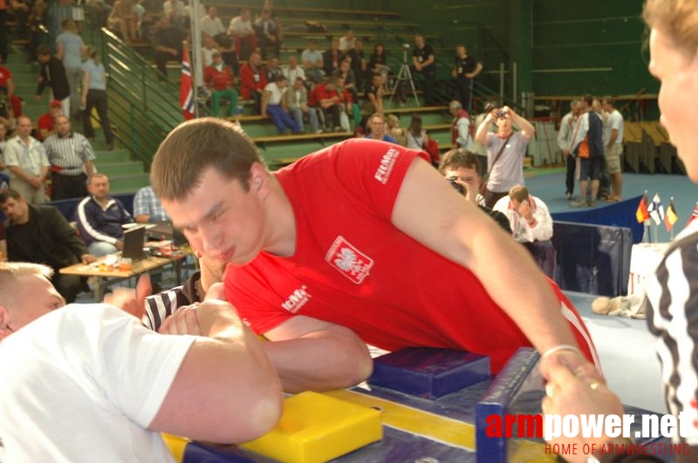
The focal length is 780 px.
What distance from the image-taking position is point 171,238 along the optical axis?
32.3ft

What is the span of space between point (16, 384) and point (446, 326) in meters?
1.24

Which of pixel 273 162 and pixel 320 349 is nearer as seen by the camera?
pixel 320 349

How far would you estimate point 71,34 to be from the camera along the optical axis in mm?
14156

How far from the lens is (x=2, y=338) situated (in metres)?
2.11

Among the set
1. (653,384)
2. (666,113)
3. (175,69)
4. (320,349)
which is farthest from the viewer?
(175,69)

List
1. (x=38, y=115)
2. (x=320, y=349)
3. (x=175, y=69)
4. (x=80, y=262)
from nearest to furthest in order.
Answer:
(x=320, y=349)
(x=80, y=262)
(x=38, y=115)
(x=175, y=69)

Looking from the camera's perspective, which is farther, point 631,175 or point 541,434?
point 631,175

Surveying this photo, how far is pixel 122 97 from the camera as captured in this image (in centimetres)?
1503

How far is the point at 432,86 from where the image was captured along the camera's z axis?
21172 mm

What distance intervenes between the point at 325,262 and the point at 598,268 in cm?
708

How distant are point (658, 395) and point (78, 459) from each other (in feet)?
16.4

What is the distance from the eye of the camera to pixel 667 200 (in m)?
14.7

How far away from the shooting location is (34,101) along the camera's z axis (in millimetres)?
14586

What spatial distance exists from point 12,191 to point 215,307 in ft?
25.0

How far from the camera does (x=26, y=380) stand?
60.9 inches

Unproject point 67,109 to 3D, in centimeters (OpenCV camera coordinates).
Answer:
(-504, -219, 1402)

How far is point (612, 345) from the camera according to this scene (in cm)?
695

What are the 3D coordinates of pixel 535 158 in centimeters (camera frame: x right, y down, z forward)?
(488, -192, 2048)

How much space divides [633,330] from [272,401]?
6.39m

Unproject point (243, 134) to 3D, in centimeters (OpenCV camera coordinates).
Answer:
(-29, -27, 218)

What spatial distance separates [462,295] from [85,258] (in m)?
7.38
